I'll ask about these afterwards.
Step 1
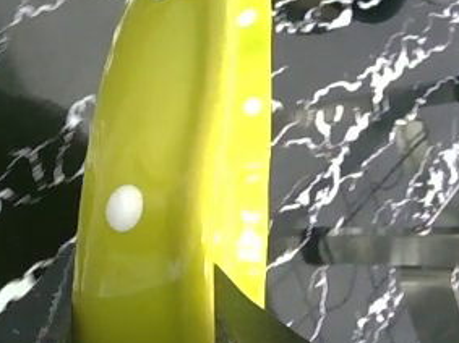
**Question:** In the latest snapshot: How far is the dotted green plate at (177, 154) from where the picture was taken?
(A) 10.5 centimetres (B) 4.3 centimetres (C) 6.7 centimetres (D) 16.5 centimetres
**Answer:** (A) 10.5 centimetres

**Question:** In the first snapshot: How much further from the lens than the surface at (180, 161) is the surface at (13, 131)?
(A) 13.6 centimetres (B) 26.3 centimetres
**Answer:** (A) 13.6 centimetres

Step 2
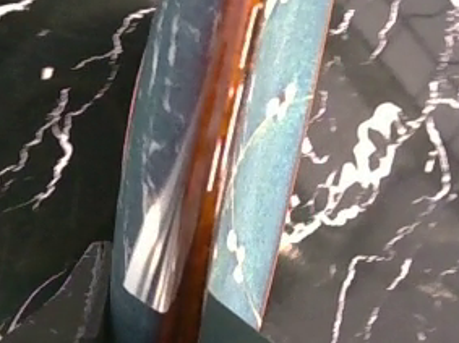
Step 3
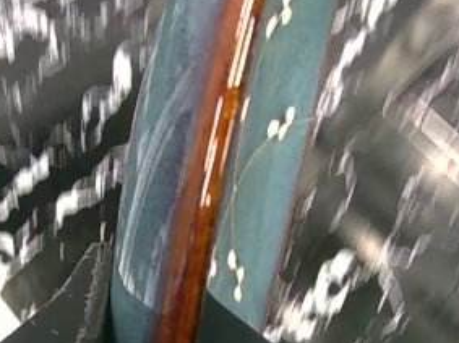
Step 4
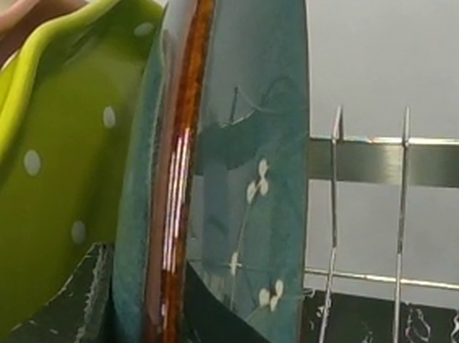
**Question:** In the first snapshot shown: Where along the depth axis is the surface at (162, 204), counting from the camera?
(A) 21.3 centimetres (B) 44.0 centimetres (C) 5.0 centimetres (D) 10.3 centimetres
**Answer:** (D) 10.3 centimetres

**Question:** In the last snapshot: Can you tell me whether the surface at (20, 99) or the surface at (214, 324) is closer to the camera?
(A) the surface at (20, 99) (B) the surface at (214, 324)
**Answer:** (B) the surface at (214, 324)

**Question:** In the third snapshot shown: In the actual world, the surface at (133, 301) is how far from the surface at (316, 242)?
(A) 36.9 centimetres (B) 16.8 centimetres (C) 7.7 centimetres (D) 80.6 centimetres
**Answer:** (A) 36.9 centimetres

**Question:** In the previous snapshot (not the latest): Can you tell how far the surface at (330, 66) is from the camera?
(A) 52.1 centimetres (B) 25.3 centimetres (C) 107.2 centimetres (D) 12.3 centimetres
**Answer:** (A) 52.1 centimetres

